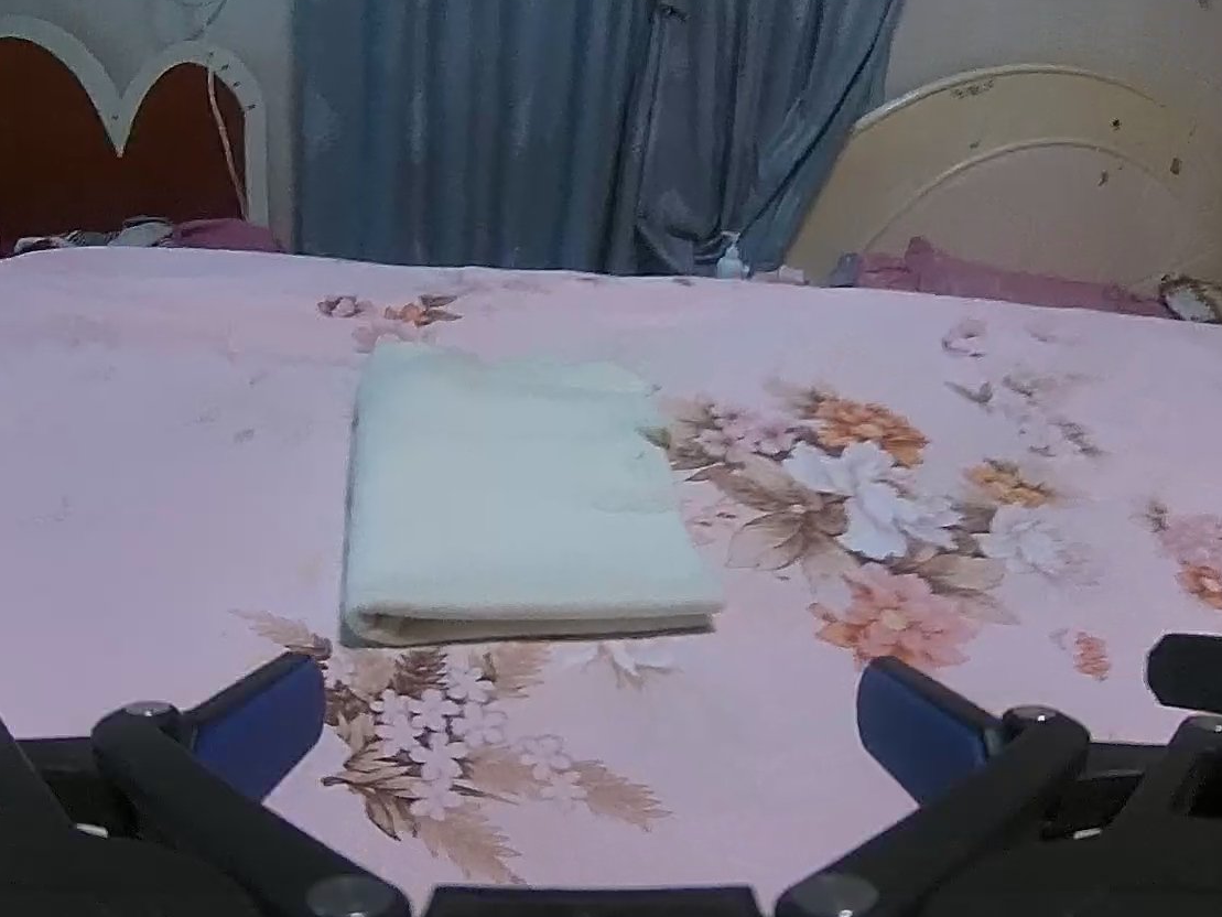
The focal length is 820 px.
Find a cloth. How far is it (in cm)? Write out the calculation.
Position in the image: (514, 493)
Edges: (350, 493), (674, 493)
Apparent size = 674 - 350 = 324 px
True size ≈ 18.1 cm
Distance from the camera = focal length × true size / apparent size = 820 × 18.1 / 324 = 45.8 cm
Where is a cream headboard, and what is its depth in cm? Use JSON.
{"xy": [1052, 170], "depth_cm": 182.9}
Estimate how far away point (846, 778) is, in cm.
32.9
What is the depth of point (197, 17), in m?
1.536
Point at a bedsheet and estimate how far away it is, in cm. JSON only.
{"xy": [66, 493], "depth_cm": 43.6}
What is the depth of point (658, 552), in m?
0.426
